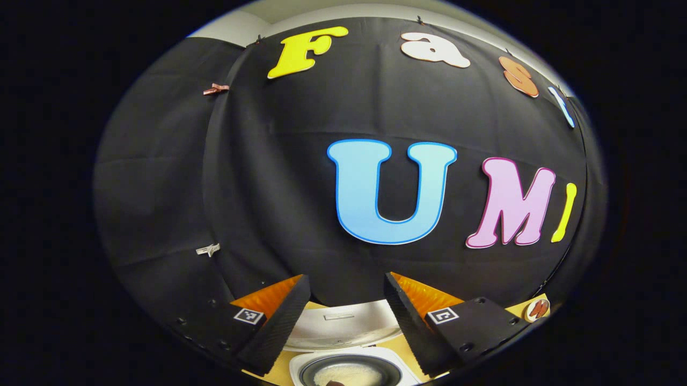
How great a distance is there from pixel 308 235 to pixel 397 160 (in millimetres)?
336

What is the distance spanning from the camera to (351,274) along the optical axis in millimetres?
469

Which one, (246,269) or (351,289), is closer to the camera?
(351,289)

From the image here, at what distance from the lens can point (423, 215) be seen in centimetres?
40.5

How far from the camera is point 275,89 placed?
42.4cm

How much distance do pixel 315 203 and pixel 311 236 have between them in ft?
0.359

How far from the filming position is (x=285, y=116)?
44.0cm

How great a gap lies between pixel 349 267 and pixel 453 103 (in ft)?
1.979

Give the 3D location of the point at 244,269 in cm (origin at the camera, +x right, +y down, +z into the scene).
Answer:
(-40.6, 33.7, 55.0)

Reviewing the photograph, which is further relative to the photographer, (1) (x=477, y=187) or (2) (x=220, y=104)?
(2) (x=220, y=104)

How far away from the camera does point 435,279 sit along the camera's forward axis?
409 mm

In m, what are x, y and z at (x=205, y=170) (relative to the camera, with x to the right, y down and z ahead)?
(-0.508, -0.110, 0.465)

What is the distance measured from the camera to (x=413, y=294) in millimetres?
98

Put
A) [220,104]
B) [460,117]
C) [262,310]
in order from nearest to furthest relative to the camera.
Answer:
[262,310] → [460,117] → [220,104]

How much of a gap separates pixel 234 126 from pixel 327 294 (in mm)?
725

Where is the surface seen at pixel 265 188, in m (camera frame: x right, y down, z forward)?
(-0.238, -0.029, 0.476)

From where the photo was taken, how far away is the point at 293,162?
1.524 feet

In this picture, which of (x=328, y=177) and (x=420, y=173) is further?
(x=328, y=177)

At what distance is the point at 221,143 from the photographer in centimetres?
46.8

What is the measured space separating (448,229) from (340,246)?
0.306m

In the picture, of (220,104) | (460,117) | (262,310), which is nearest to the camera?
(262,310)

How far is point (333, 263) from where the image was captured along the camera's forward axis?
0.475 metres

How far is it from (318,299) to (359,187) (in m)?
0.466
